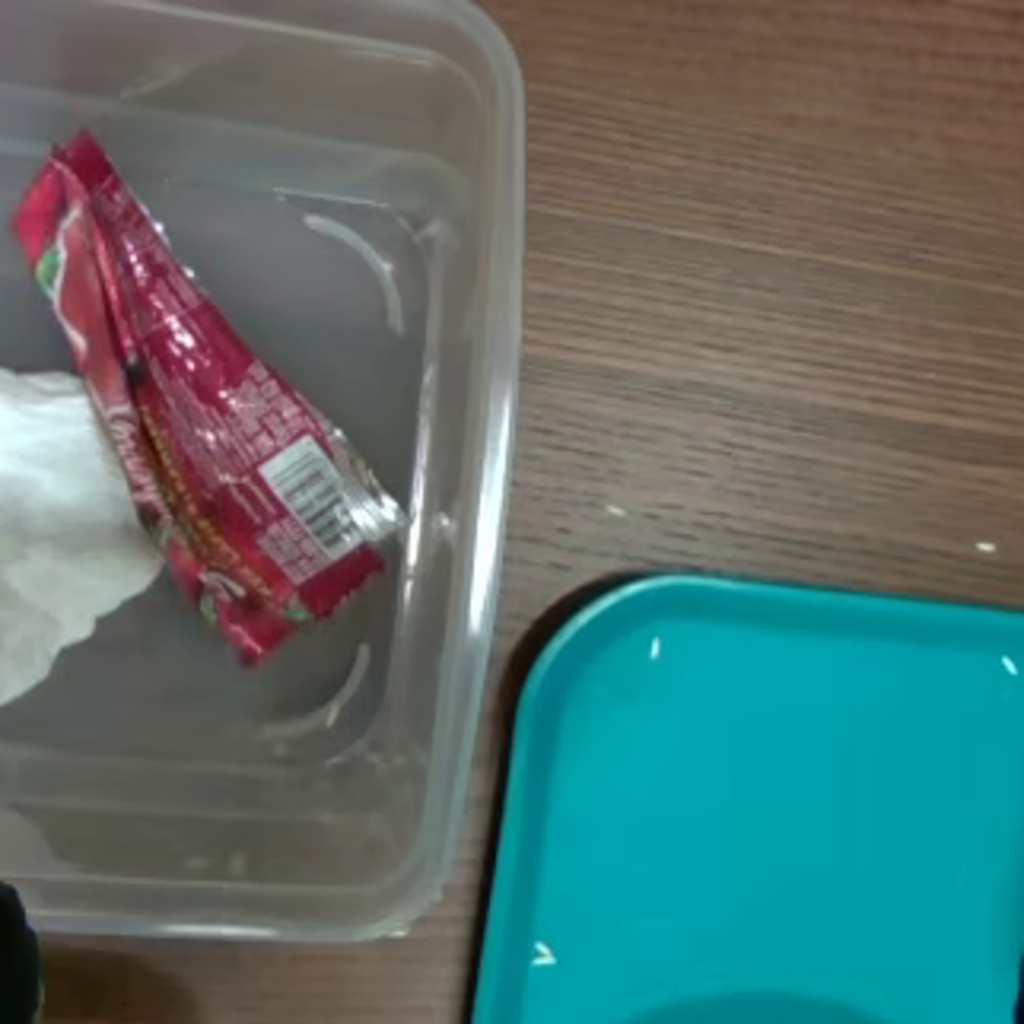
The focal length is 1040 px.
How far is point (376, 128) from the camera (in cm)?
28.6
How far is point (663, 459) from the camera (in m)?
0.312
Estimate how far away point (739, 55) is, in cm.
30.8
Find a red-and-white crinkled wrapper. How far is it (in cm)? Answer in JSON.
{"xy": [268, 513], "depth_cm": 27.9}
